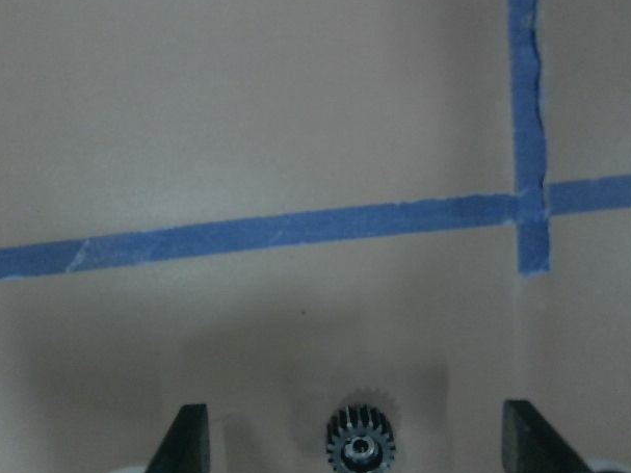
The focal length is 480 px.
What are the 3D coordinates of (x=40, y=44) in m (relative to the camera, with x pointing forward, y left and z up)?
(0.128, 0.074, 0.052)

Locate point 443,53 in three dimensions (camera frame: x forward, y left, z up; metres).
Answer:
(0.129, -0.034, 0.049)

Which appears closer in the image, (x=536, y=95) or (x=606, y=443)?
(x=536, y=95)

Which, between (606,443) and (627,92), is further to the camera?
(606,443)

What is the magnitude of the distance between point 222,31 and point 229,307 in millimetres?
77

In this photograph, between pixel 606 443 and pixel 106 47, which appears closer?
pixel 106 47

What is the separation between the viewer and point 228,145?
5.27 inches

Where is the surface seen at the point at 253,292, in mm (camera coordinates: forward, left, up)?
(142, 18, -17)

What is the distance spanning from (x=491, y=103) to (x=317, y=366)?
0.091m

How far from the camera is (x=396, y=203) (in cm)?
13.7

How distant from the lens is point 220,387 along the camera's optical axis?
5.83 inches

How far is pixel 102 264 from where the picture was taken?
0.461ft

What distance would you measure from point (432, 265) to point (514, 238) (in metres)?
0.025

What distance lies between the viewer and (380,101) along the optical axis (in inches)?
5.18

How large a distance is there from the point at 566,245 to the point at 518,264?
1.5cm

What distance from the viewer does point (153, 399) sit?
0.489ft

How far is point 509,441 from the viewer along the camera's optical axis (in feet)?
0.459

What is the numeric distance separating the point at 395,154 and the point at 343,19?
3.8cm

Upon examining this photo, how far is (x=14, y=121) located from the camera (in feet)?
0.434

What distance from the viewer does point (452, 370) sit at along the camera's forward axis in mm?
147

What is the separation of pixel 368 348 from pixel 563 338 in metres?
0.059
